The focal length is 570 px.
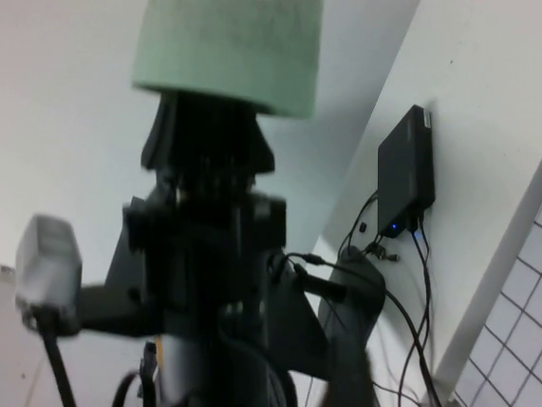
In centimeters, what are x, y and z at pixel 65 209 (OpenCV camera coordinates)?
(-47.0, 1.4, 130.5)

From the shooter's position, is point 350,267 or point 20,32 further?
point 20,32

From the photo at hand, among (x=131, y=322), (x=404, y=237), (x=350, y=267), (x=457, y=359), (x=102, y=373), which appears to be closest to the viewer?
(x=131, y=322)

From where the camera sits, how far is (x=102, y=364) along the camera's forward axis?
7.622 feet

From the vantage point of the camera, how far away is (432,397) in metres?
0.687

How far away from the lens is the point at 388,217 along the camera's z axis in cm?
87.7

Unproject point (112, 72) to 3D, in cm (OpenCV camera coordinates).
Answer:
(-34.2, -28.2, 123.8)

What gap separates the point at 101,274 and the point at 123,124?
366 mm

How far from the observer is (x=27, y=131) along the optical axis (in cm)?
124.8

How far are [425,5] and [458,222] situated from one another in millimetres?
532

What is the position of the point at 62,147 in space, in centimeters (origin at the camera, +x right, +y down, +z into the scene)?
(-46.3, -12.3, 126.6)

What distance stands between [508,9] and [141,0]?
73.4cm

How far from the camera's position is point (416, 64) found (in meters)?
1.048

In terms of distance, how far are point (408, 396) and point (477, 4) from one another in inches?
23.16

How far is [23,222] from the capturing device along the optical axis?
130.1 centimetres

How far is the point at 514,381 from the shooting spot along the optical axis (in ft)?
1.794

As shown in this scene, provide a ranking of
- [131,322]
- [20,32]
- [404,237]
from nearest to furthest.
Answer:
[131,322]
[404,237]
[20,32]

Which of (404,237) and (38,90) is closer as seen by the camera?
(404,237)

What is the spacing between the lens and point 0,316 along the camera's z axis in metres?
2.264

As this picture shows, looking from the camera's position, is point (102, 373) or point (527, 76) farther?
point (102, 373)

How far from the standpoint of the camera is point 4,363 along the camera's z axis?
2.322 meters

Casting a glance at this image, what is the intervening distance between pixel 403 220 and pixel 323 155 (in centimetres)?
52.1

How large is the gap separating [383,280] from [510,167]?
0.275 metres
